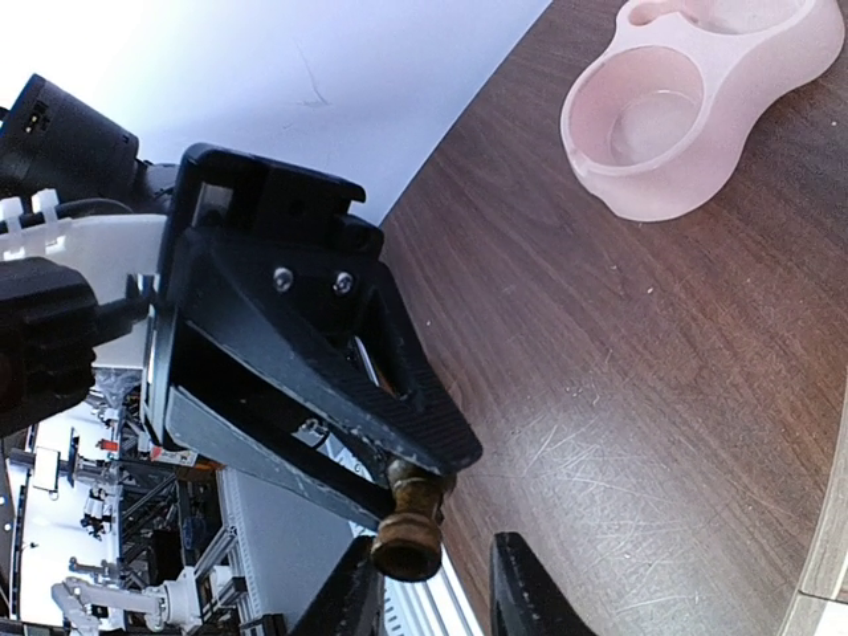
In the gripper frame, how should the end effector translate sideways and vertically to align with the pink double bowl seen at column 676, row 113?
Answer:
Right by 20.6 cm and up by 11.6 cm
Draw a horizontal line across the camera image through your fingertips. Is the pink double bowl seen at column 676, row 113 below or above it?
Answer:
Above
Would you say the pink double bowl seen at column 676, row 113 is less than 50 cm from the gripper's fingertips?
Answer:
Yes
